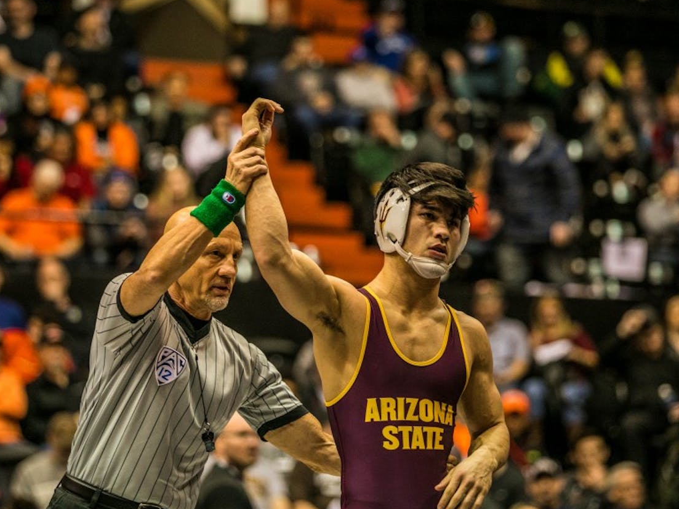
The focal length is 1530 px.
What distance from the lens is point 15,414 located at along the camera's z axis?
1148 centimetres

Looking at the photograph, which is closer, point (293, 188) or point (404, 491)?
point (404, 491)

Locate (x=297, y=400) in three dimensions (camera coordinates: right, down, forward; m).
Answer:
(-0.18, 0.61, 6.44)

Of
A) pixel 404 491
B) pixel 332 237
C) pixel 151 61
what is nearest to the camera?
pixel 404 491

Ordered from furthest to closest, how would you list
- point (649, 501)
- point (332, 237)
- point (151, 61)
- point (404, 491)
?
point (151, 61) > point (332, 237) > point (649, 501) > point (404, 491)

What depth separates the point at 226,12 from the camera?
18881mm

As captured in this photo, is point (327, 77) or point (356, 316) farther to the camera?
point (327, 77)

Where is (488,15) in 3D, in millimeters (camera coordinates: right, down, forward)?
(2112, -3387, 21784)

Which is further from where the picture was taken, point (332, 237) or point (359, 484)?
point (332, 237)

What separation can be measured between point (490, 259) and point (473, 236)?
29 centimetres

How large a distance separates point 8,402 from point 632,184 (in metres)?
8.13

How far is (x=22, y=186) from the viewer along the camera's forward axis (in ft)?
45.9

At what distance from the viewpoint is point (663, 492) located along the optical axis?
1242 cm

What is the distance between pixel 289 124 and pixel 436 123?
5.22ft

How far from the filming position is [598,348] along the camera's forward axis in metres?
14.4

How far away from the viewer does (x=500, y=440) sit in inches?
228

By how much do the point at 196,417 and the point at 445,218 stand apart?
3.97 ft

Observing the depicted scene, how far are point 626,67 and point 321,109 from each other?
5.02m

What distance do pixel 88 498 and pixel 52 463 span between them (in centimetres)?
418

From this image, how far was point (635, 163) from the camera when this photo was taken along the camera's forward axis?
17.3 m

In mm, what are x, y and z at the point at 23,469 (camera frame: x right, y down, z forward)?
(-2019, 1378, 9761)

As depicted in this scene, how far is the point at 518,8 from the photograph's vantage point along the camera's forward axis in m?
21.9

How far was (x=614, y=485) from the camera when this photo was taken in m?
11.5
